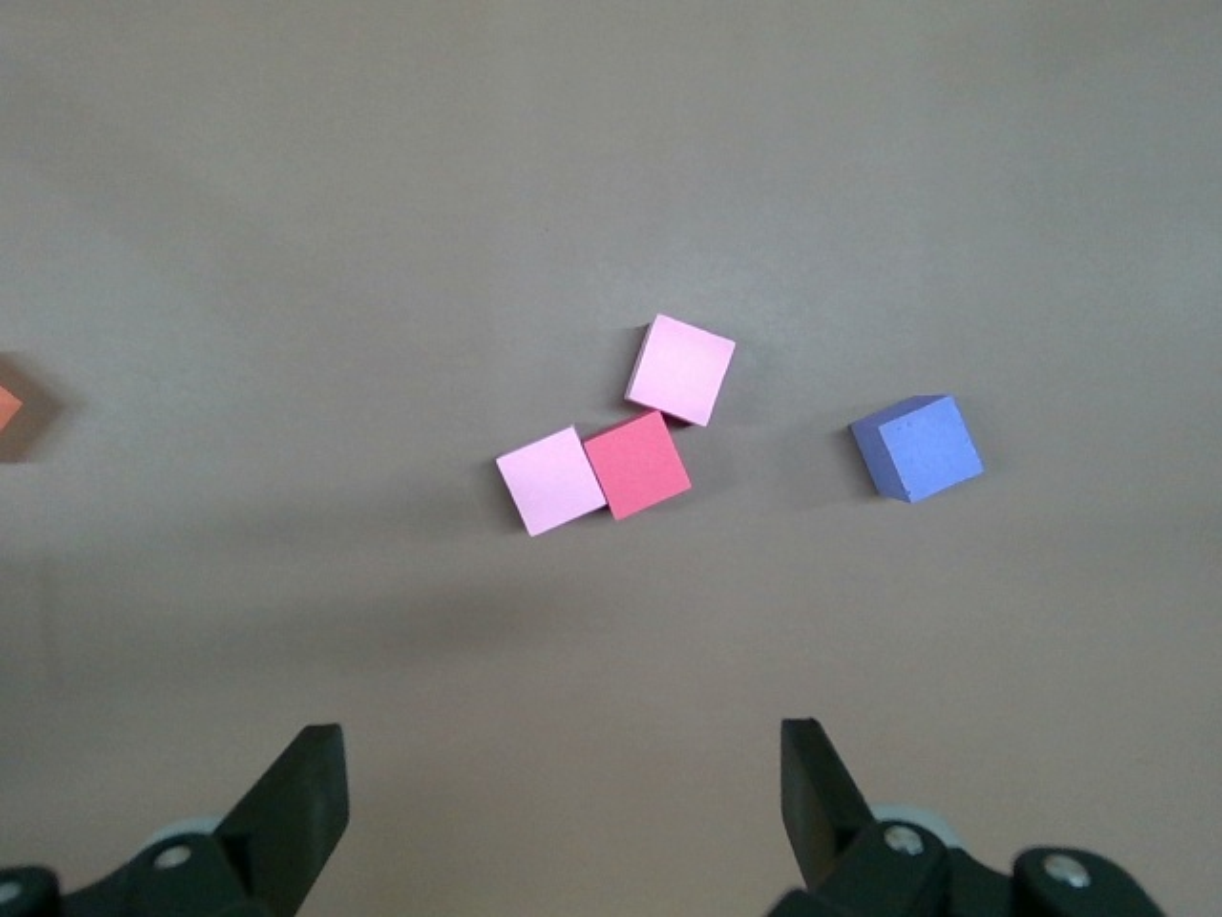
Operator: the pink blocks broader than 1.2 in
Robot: Yes.
